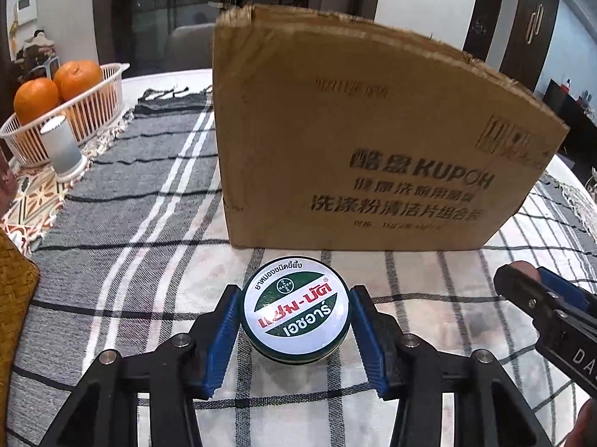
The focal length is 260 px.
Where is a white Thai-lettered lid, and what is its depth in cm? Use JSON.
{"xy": [296, 311], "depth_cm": 10.3}
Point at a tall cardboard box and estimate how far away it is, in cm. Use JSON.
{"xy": [362, 141], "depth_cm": 11.9}
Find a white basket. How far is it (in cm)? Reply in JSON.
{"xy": [99, 103], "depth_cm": 26.8}
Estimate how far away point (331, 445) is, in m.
0.11
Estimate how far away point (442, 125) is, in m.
0.11
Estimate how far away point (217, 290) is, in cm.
16.5
